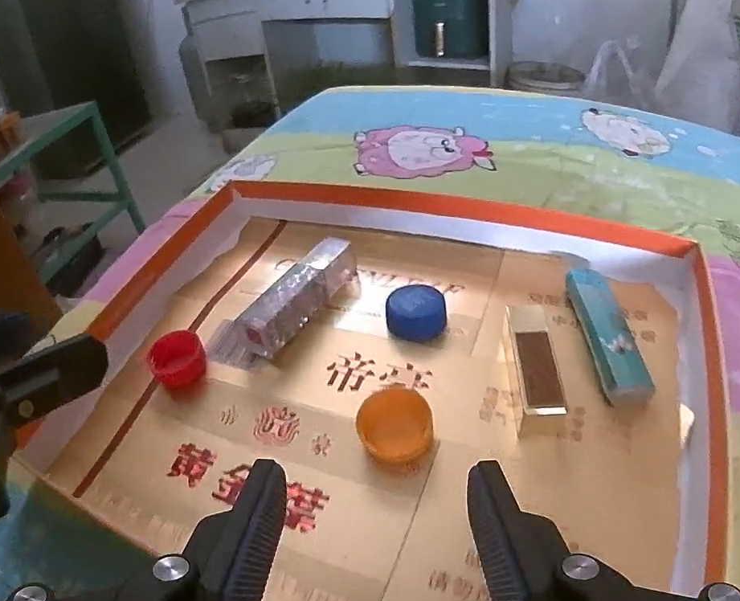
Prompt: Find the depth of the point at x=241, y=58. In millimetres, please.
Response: Around 1802 mm.

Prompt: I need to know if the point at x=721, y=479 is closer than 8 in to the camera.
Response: yep

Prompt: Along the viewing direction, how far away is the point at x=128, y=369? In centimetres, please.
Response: Approximately 25.1 cm.

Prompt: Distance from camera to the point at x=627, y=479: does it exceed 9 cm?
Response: yep

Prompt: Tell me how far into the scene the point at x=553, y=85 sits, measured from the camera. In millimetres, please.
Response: That's 1506 mm.

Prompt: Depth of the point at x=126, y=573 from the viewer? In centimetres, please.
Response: Somewhere near 16.5 cm.

